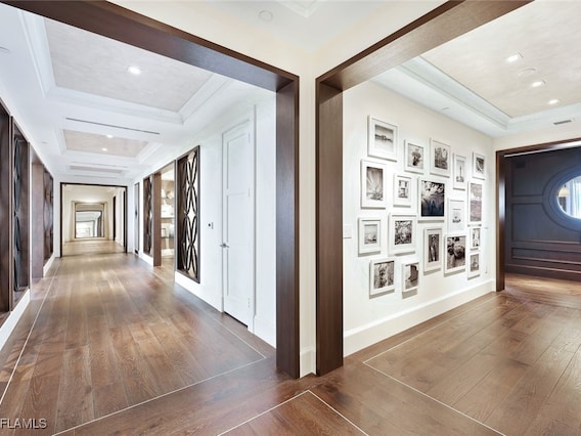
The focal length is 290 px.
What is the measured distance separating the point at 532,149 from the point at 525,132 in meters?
0.31

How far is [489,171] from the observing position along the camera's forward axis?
4844mm

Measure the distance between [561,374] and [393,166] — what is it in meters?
2.37

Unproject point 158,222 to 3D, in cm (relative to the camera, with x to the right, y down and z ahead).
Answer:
(-340, 12, 763)

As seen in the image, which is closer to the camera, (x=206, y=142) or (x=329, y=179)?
(x=329, y=179)

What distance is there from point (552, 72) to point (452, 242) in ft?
7.34

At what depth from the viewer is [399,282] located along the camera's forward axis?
3.26 meters

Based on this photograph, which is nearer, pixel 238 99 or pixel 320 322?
pixel 320 322

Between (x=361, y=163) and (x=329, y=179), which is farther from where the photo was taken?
(x=361, y=163)

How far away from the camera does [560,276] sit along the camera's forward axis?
588cm

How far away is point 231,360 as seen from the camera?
8.75ft

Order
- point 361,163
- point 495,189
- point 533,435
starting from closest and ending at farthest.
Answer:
point 533,435, point 361,163, point 495,189

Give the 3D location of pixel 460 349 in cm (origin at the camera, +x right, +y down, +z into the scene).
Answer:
(170, 131, 279)

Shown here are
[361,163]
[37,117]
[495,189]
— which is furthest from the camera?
[495,189]

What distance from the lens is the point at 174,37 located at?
1.75 metres

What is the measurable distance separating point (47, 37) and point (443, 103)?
13.3 feet

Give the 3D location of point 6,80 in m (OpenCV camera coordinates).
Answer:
(-2.83, -1.38, 3.03)

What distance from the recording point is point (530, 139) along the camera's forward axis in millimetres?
4498

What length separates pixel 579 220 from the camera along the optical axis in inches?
224

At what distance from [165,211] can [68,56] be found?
25.2 ft

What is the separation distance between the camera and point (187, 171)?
5381mm

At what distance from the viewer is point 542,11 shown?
2094mm

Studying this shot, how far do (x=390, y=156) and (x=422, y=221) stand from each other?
102 centimetres
